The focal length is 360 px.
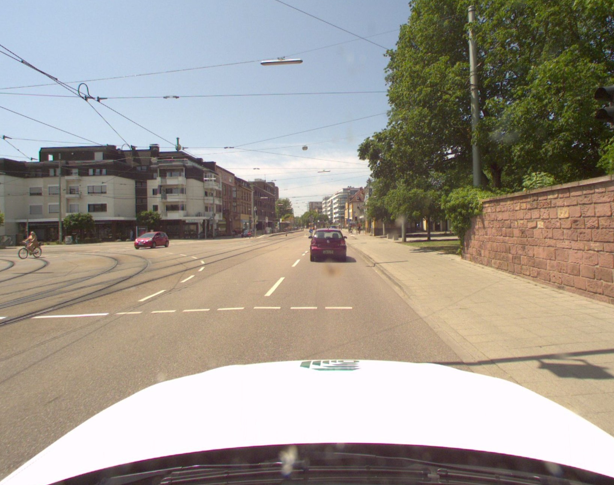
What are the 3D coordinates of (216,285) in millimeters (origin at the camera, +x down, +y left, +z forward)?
(1158, 2493, 10370)

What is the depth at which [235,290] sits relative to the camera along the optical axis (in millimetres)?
9345

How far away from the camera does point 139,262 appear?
19.7m

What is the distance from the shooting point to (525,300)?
658 cm

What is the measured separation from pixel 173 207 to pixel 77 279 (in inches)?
2250

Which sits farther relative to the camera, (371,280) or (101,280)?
(101,280)

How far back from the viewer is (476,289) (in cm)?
780

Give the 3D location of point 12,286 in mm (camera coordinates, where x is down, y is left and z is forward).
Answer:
(1346, 9252, 12054)

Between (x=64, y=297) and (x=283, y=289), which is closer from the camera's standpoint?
(x=283, y=289)

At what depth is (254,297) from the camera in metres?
8.07

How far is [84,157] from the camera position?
59683mm

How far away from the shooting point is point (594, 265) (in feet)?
20.5

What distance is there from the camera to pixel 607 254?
591cm

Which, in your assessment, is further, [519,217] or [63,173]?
[63,173]

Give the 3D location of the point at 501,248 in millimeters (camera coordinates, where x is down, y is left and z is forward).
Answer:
(152, -5379, 9752)

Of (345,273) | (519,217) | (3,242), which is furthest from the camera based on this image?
(3,242)

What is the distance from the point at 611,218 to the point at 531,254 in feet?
8.46

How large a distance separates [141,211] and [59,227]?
13.8 meters

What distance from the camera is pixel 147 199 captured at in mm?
62542

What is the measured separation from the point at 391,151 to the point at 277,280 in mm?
8522

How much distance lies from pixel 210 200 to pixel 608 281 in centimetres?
6572

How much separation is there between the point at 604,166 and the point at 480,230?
4623 mm

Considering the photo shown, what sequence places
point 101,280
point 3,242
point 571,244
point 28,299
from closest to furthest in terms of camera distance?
1. point 571,244
2. point 28,299
3. point 101,280
4. point 3,242
